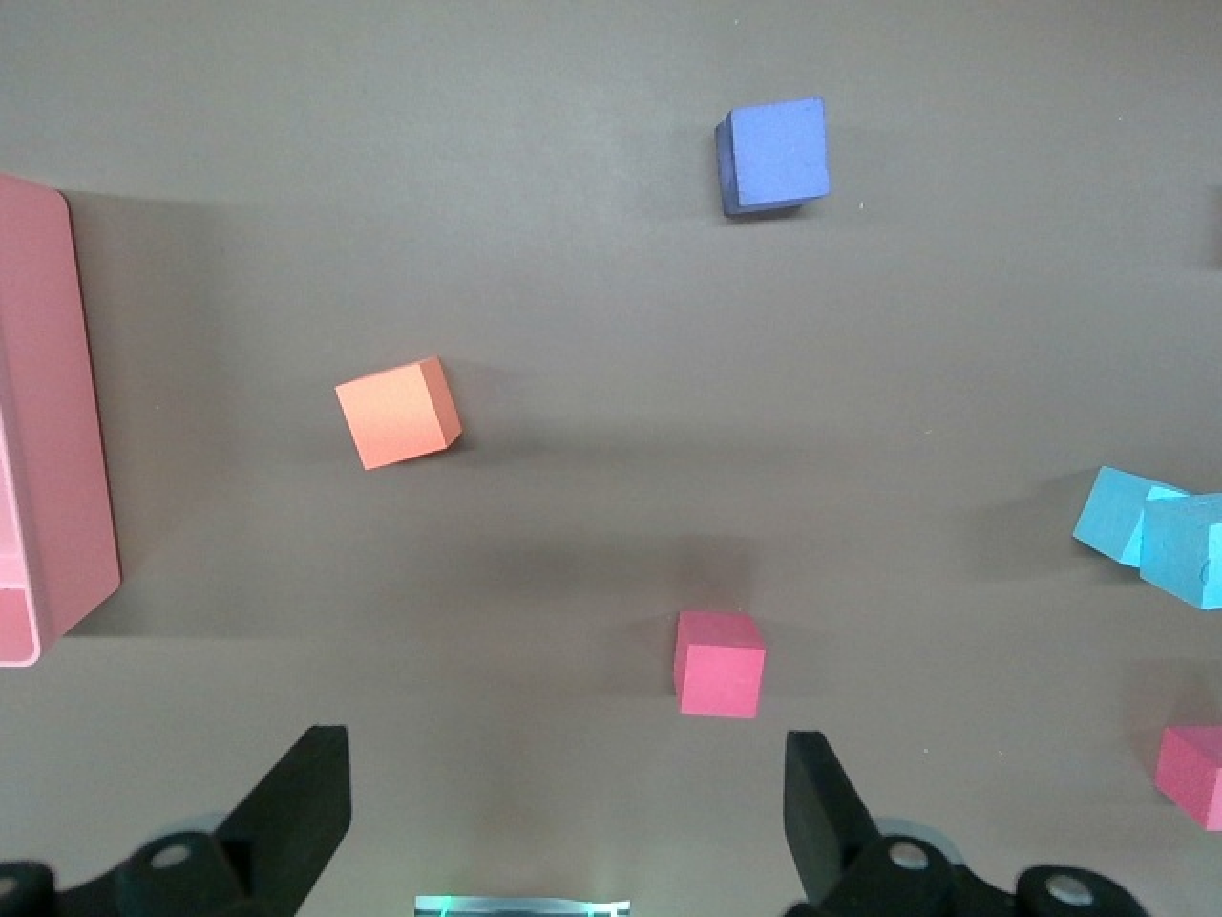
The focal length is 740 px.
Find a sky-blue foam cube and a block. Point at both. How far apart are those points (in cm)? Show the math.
Sky-blue foam cube: at (1110, 526), depth ≈ 56.2 cm
Block: at (401, 411), depth ≈ 49.5 cm
Difference in the image plane ≈ 52.9 cm
Depth difference = 56.2 - 49.5 = 6.7 cm
Total distance = sqrt(difference in the image plane^2 + depth difference^2) = sqrt(52.9^2 + 6.7^2) = 53.3 cm
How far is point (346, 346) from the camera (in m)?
0.542
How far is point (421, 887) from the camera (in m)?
0.662
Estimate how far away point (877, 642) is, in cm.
61.7
